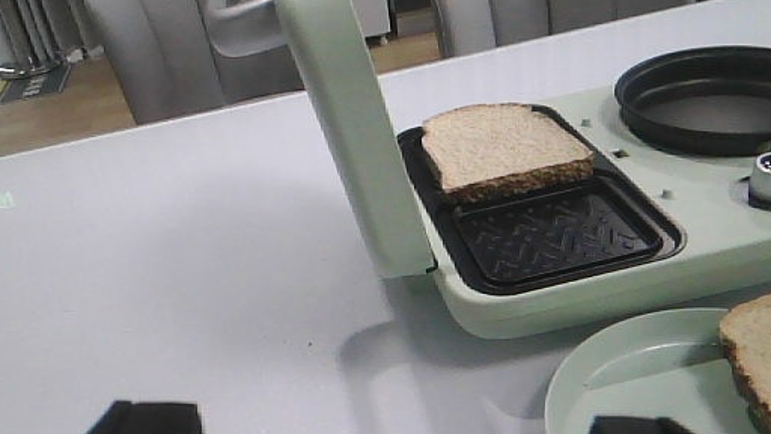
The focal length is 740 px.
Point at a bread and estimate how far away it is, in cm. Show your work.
Location: (488, 151)
Opposite edges: (431, 163), (569, 132)
Size in pixels = sqrt((569 - 431)**2 + (163 - 132)**2) = 141 px
Actual size ~ 10.5 cm
Depth = focal length * actual size / size in pixels = 740 * 10.5 / 141 = 55.1 cm
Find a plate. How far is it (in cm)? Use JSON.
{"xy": [652, 365], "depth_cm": 43.3}
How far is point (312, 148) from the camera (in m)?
0.761
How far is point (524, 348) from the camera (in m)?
0.468
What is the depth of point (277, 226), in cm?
64.0
